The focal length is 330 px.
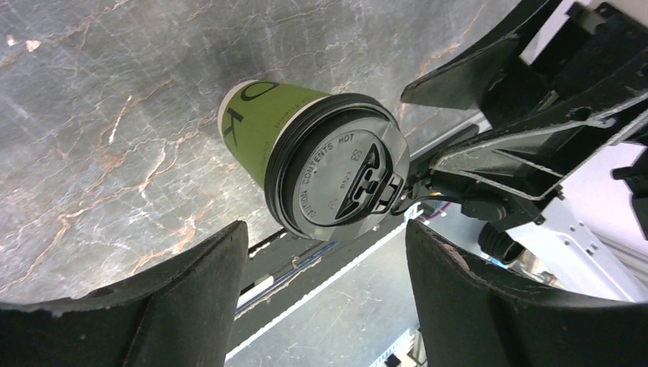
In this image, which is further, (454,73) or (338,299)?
(338,299)

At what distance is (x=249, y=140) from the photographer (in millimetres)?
191

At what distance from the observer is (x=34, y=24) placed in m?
0.166

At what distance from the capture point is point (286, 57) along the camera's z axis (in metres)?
0.263

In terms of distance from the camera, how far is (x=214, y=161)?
261 millimetres

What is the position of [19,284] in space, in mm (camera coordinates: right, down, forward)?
(-199, 64, 211)

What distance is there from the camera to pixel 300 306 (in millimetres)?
420

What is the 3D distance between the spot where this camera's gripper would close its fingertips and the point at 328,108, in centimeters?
5.8

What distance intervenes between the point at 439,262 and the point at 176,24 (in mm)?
207

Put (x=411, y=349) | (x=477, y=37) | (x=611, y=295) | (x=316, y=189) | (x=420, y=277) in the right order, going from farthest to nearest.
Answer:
1. (x=411, y=349)
2. (x=477, y=37)
3. (x=611, y=295)
4. (x=316, y=189)
5. (x=420, y=277)

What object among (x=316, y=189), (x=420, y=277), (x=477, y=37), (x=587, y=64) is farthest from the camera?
(x=477, y=37)

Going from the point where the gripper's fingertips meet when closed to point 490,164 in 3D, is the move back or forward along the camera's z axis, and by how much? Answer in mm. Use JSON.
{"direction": "forward", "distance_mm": 65}

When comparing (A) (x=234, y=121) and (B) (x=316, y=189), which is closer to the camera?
(B) (x=316, y=189)

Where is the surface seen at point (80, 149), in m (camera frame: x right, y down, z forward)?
(-0.153, -0.022, 0.201)

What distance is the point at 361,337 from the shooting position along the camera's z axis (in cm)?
58.4

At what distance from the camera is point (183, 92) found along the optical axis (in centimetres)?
22.4

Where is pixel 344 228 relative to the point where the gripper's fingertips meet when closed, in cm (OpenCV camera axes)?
(1.1, 0.7, 4.8)

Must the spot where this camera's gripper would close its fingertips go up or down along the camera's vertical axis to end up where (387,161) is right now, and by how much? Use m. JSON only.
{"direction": "up", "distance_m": 0.032}

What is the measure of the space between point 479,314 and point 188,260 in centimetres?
7.8

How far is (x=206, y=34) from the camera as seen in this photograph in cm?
21.8

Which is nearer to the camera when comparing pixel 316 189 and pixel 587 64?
pixel 316 189

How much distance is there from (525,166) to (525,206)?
0.570 feet

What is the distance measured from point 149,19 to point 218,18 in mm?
43

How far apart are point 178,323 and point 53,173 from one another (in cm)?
18.1

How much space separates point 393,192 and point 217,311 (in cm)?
13.2

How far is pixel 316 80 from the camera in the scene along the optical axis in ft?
0.956

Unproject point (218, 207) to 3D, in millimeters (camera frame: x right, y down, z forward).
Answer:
(-94, 20, 282)
